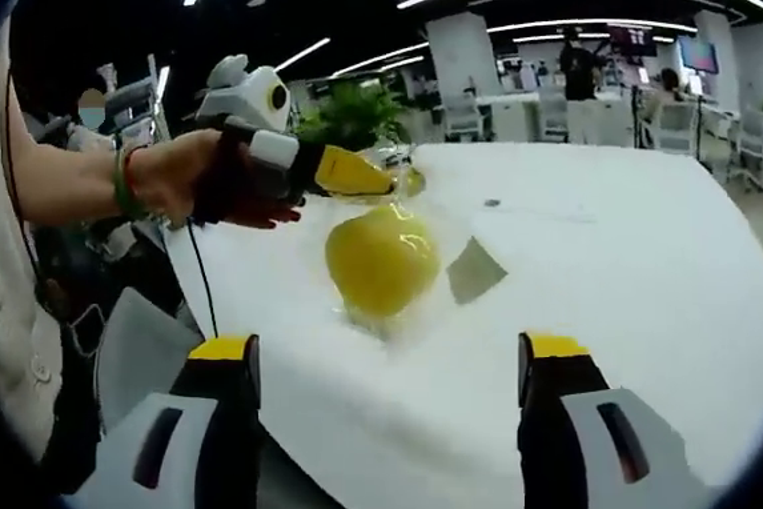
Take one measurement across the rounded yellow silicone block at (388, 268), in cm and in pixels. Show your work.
Actual size ~ 6.7 cm
Opposite edges: (359, 216), (408, 304)
Size in the image = sqrt((408 - 359)**2 + (304 - 216)**2) = 101 px
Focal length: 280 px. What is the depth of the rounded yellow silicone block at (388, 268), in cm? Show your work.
Depth = focal length * actual size / size in the image = 280 * 6.7 / 101 = 18.6 cm
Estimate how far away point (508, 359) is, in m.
0.262
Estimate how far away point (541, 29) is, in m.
3.978
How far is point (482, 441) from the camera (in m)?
0.183
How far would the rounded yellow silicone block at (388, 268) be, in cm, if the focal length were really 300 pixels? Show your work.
Depth = focal length * actual size / size in the image = 300 * 6.7 / 101 = 19.9 cm
